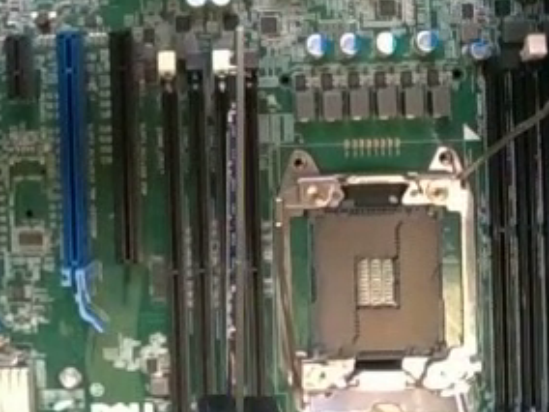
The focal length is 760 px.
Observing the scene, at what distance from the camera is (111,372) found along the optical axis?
12.00 inches

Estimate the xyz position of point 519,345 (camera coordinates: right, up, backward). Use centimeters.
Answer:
(9.4, -5.3, -31.5)

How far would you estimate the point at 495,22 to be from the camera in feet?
0.995

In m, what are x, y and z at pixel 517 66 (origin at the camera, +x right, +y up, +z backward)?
(0.090, 0.053, -0.294)

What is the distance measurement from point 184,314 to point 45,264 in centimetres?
5.9

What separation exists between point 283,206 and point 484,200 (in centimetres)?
7.8

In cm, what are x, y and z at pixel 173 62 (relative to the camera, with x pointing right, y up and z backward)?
(-3.8, 5.3, -27.6)

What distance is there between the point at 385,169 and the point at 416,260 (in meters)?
0.037

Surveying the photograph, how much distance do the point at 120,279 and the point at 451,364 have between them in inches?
5.23

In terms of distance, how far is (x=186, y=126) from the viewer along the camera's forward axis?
11.64 inches

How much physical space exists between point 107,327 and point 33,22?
0.411 feet

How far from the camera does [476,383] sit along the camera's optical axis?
0.315 metres

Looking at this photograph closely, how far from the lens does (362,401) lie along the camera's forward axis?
30.2 centimetres

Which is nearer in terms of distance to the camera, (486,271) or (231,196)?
(231,196)

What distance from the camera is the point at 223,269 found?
30.2 cm

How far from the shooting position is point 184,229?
299 millimetres

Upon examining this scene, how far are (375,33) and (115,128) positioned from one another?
0.356 feet

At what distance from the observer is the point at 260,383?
0.305 m

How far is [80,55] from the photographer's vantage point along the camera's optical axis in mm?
286
